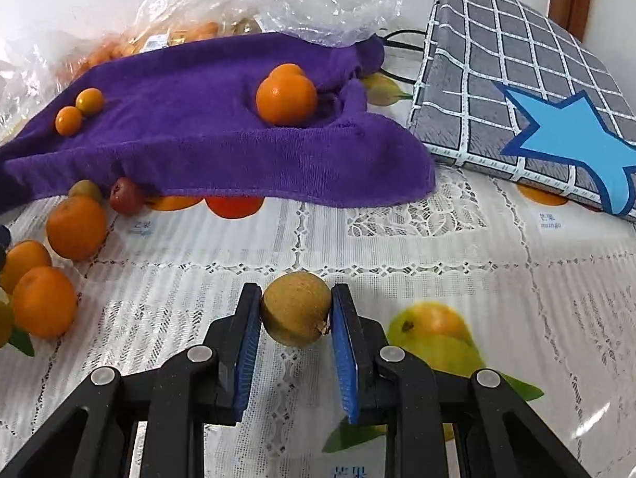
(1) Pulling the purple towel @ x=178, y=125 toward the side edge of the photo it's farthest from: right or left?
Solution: right
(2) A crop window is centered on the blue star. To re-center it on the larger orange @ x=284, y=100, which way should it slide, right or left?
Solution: left
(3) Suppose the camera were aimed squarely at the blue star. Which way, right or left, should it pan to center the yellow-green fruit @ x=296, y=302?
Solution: left
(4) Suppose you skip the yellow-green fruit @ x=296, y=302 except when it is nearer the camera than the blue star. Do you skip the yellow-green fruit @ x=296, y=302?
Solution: no
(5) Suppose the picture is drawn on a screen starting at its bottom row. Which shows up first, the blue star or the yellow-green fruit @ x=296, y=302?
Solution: the yellow-green fruit
